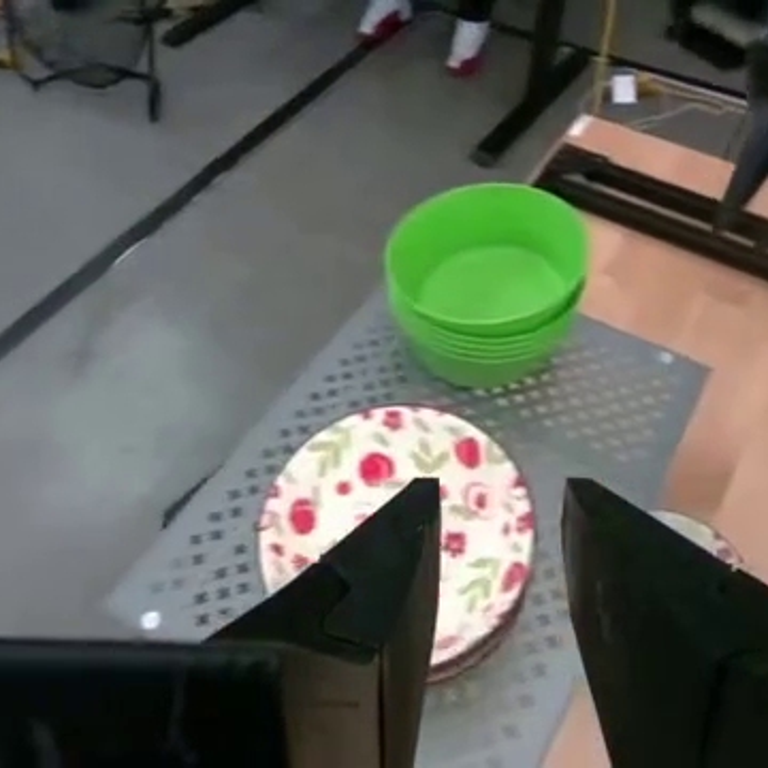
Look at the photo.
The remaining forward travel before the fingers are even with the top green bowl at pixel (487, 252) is 372 mm.
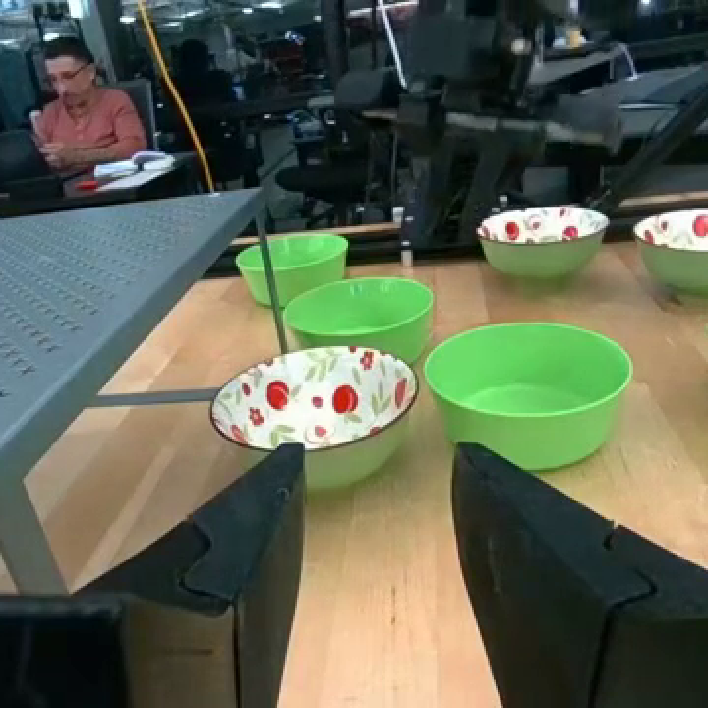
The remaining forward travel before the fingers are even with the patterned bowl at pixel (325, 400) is 296 mm.
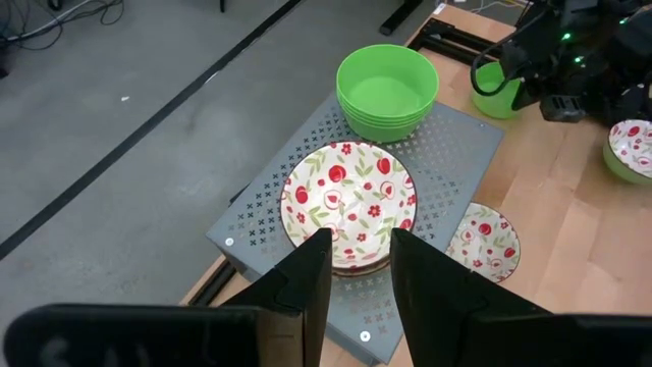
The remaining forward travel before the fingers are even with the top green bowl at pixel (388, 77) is 374 mm.
